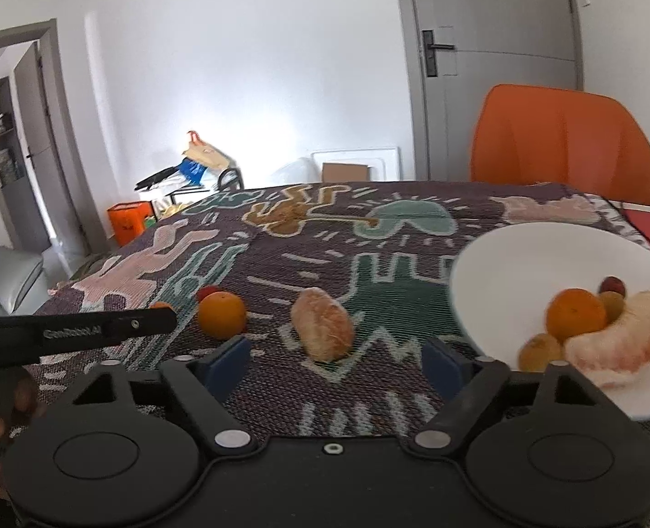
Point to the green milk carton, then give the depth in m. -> green milk carton not visible
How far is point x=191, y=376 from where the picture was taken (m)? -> 0.08 meters
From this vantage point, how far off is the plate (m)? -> 0.24 meters
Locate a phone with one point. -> not visible
